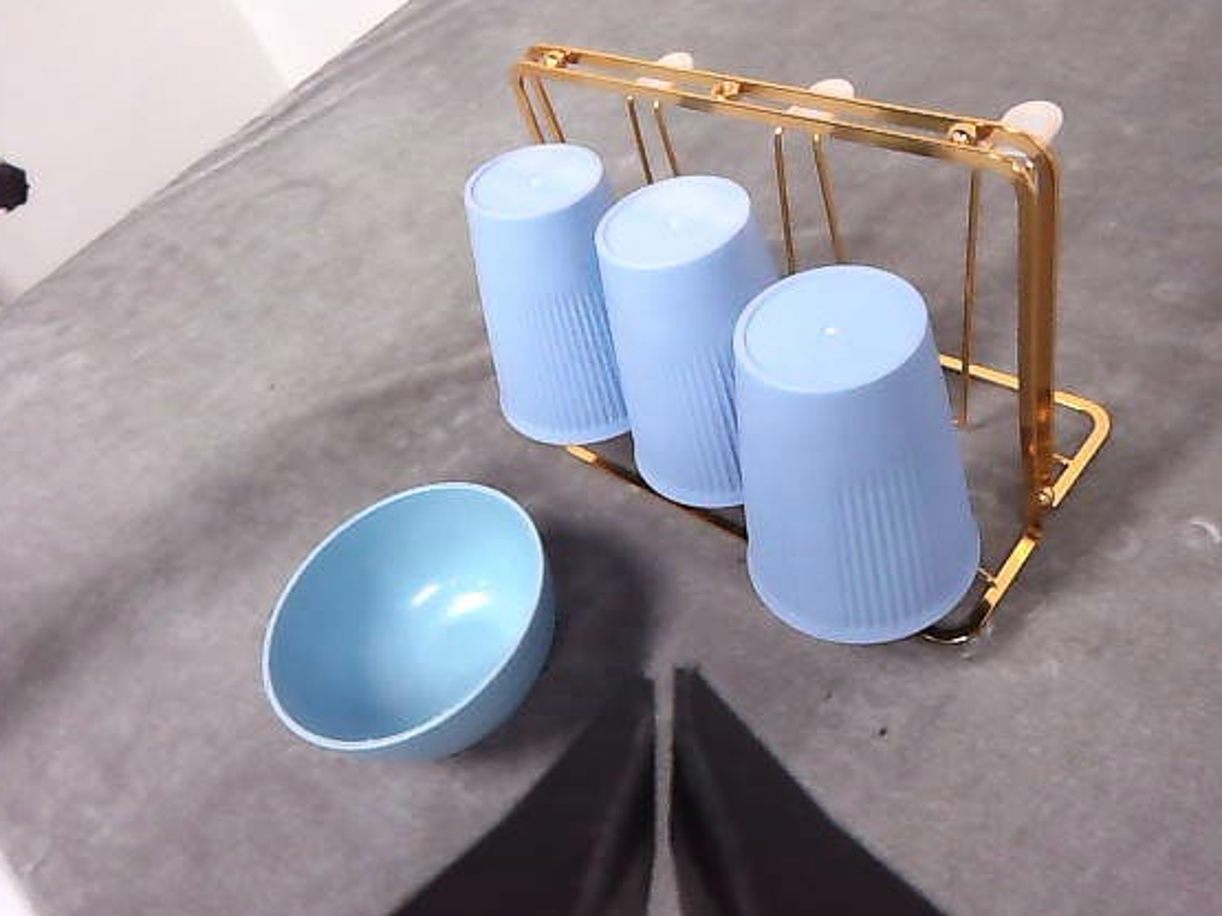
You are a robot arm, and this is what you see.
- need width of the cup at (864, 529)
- 6 cm wide.
